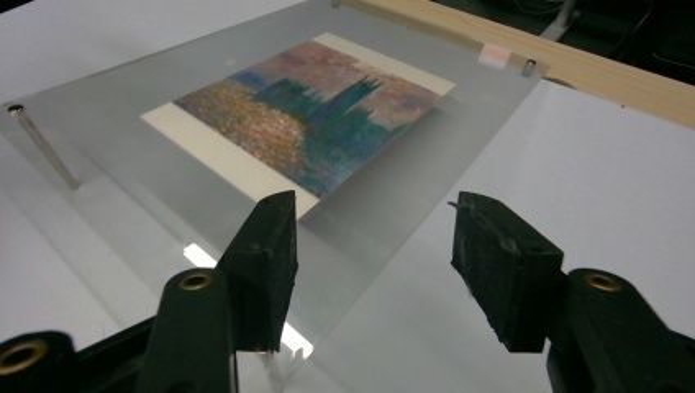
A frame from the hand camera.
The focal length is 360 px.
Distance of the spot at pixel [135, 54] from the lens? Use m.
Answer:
0.365 m
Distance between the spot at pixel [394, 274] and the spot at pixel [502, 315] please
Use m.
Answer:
0.140 m
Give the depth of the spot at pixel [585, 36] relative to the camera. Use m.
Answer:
1.353 m
